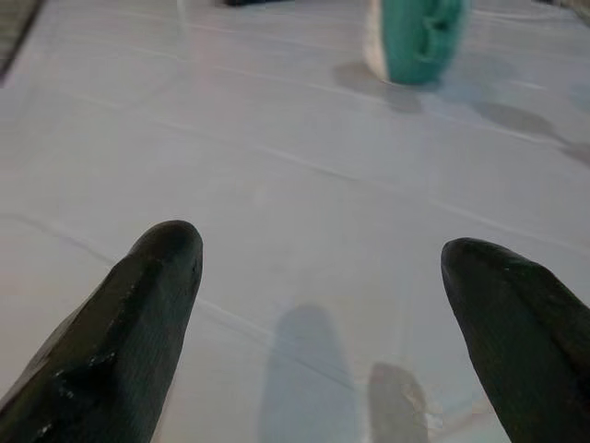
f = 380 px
In this photo, of the point at (17,77) and the point at (164,389), the one closer to the camera is the point at (164,389).
Given the point at (32,330) and the point at (248,222), the farther one from the lens is the point at (248,222).
Seen from the camera, the point at (489,220) lies at a depth of 0.192 m.
A straight line from the point at (489,220) to the point at (248,222) would be 0.125 m long.
The distance between the lens and the point at (363,245) is 0.175 m.
Relative to the camera, the point at (128,212) sits at a depth of 0.189 m.
A straight line from the point at (32,330) to the point at (363,245) would be 0.139 m long.
